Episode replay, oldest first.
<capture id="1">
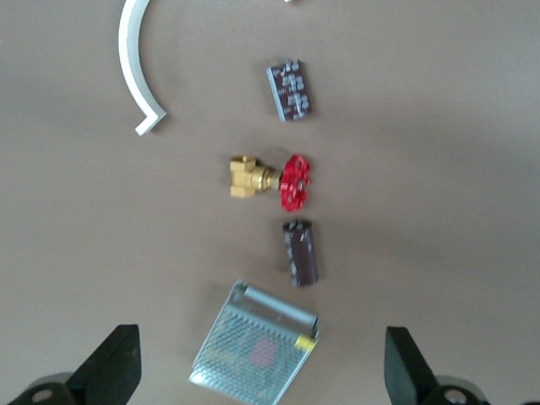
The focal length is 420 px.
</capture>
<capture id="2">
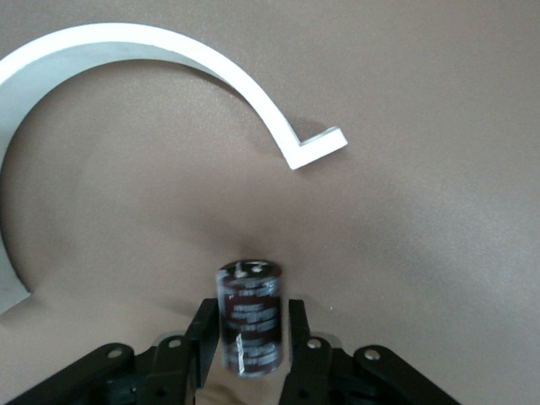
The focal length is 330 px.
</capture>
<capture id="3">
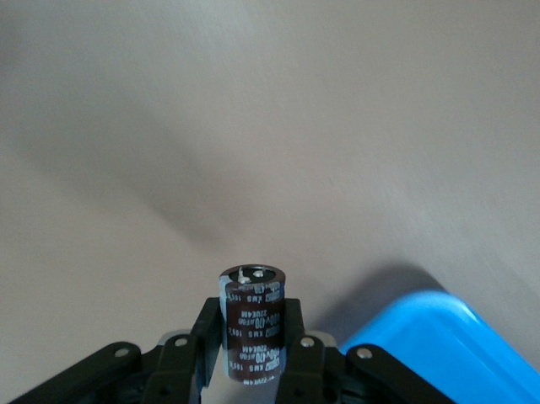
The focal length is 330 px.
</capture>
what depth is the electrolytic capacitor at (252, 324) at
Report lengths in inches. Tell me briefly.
Estimated at 5.6 in.
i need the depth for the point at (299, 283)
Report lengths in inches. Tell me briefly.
About 10.0 in from the camera.
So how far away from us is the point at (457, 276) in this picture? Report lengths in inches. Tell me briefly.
9.7 in, roughly.
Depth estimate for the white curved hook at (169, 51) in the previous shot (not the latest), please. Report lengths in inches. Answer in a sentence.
The camera is 5.2 in from the white curved hook at (169, 51) in the previous shot (not the latest).
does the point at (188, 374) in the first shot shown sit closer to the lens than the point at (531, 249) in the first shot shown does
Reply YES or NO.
NO.
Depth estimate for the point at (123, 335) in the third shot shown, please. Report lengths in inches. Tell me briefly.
Somewhere near 10.7 in.
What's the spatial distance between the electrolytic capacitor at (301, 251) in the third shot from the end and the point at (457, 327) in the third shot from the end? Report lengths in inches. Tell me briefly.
Close to 7.6 in.
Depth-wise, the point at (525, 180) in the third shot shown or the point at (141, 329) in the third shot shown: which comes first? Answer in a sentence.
The point at (525, 180) in the third shot shown is closest.
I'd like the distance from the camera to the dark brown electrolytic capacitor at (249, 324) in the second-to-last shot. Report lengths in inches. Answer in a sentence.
The depth is 5.5 in.
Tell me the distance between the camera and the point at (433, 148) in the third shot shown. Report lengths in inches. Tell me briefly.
Somewhere near 8.9 in.
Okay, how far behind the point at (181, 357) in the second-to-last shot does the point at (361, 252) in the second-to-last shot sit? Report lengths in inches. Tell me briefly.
2.3 in behind.
